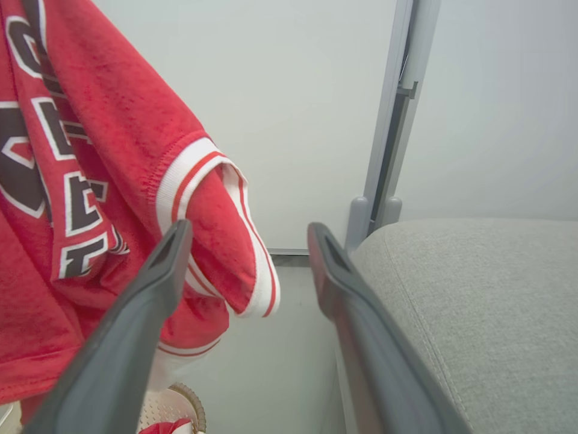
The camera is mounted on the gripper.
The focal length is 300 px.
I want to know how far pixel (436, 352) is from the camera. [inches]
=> 10.6 in
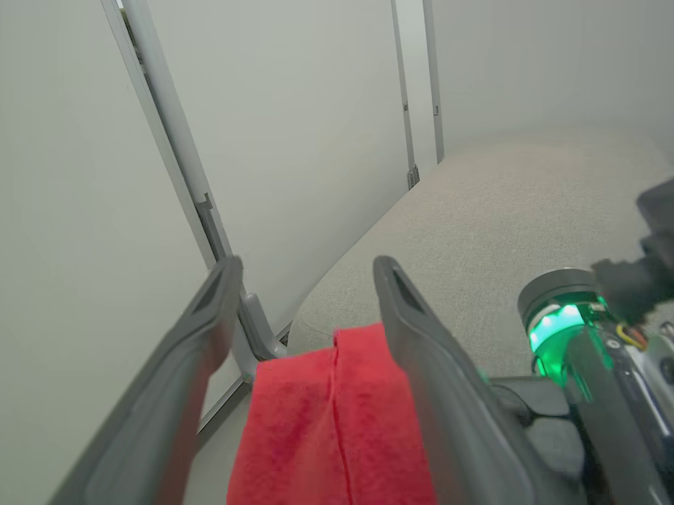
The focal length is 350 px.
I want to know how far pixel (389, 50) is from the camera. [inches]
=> 50.8 in
